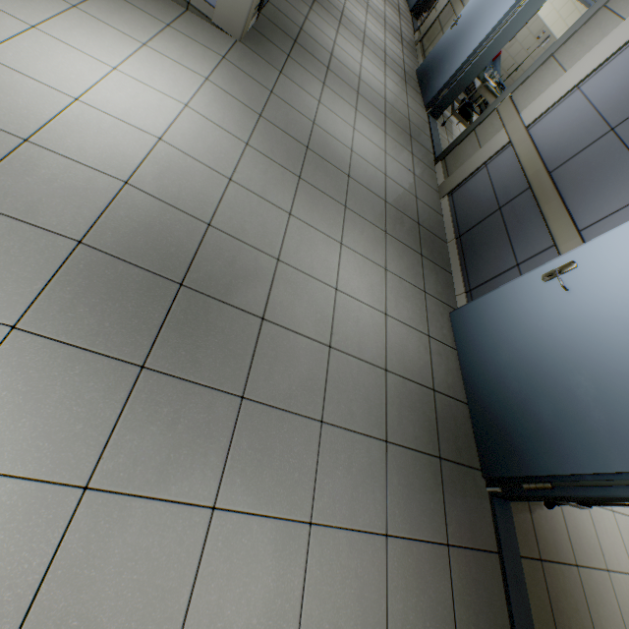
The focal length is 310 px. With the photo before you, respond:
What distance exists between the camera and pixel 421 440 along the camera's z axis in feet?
7.20

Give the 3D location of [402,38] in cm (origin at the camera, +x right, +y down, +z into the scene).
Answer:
(202, -634, 723)

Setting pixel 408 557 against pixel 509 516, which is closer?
pixel 408 557

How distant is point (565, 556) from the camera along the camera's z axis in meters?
2.48

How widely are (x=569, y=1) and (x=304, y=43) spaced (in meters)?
6.95

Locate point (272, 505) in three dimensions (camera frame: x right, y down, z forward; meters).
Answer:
(-0.20, 0.92, 1.51)

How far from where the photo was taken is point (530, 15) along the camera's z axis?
4.47 m

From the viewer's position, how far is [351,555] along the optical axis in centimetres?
160

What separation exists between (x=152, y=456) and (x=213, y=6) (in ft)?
13.1

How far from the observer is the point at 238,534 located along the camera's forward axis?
138 cm

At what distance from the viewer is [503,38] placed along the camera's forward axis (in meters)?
4.71

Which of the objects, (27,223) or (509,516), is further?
(509,516)

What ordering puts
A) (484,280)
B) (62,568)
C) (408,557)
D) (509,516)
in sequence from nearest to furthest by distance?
(62,568) → (408,557) → (509,516) → (484,280)

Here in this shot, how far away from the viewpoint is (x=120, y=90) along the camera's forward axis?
2170mm

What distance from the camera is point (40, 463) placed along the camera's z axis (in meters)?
1.15

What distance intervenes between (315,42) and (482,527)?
574cm

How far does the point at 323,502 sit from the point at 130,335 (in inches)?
50.7

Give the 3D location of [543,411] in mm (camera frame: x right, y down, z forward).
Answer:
(1538, 652, 2117)

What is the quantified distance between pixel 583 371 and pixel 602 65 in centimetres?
300

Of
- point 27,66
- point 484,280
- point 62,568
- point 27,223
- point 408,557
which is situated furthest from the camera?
point 484,280

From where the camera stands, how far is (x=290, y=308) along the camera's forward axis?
209 centimetres

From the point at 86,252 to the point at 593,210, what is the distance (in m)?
3.49

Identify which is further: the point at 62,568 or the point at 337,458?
the point at 337,458
